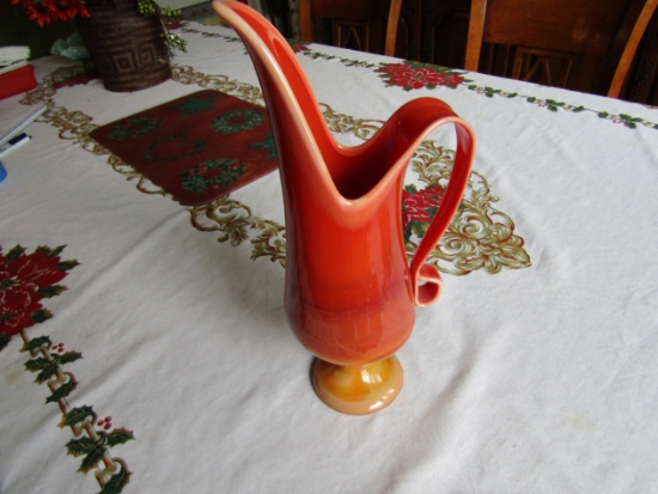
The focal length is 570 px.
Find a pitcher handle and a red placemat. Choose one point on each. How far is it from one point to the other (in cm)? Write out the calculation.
Pitcher handle: at (443, 218), depth ≈ 51.9 cm
Red placemat: at (195, 145), depth ≈ 101.0 cm
Offset in the image plane ≈ 37.6 cm
Depth offset = 101.0 - 51.9 = 49.1 cm
Total distance = √(offset in the image plane² + depth offset²) = √(37.6² + 49.1²) = 61.8 cm
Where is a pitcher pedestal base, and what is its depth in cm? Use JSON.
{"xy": [358, 385], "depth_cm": 56.5}
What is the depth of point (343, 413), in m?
0.569
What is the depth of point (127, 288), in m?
0.720
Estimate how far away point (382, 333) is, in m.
0.531
